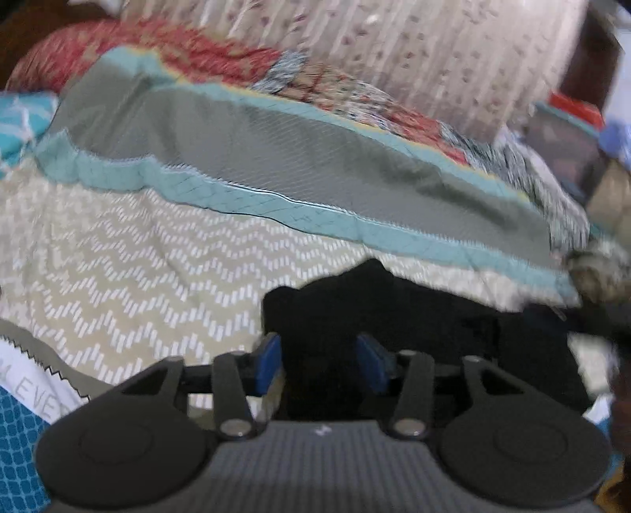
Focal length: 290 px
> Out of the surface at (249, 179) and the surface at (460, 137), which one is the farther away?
the surface at (460, 137)
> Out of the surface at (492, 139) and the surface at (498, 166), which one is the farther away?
the surface at (492, 139)
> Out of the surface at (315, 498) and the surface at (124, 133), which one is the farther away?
the surface at (124, 133)
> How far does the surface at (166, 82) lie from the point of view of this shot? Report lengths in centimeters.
approximately 49.9 centimeters
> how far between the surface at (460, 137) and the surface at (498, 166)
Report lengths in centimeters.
approximately 20.5 centimeters
